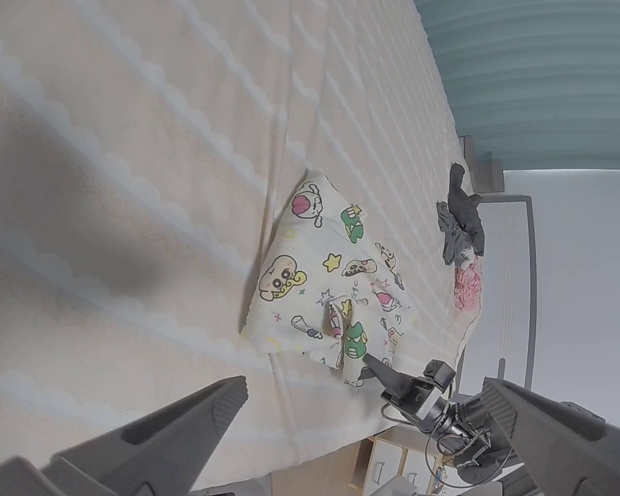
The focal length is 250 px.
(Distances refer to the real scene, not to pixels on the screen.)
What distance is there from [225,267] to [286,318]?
73mm

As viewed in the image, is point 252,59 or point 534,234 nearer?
point 252,59

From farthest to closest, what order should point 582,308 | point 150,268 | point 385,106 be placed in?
point 582,308, point 385,106, point 150,268

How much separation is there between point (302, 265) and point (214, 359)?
0.392 feet

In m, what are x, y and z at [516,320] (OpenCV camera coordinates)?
(1.197, 0.428, 1.118)

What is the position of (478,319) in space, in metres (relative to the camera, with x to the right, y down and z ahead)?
(0.934, 0.405, 1.170)

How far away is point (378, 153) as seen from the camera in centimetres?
45.6

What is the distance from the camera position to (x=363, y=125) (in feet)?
1.355

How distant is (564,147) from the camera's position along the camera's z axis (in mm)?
1147

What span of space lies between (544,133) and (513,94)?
16.40 inches

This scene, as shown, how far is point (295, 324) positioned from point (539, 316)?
159.6cm

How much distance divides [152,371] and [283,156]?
0.238 m

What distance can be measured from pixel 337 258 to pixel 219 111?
0.191m

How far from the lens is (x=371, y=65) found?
0.441 meters

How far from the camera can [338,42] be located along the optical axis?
0.351 m

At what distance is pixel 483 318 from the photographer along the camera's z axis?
1.248 metres

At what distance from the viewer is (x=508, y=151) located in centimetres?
148.2

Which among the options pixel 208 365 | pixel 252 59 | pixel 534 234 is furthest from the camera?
pixel 534 234

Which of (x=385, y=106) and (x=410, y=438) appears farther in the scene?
(x=410, y=438)

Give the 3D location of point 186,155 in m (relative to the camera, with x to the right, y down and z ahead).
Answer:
(-0.105, -0.076, 0.199)

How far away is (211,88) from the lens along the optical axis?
0.689ft

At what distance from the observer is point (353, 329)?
305 mm

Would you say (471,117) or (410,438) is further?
(471,117)
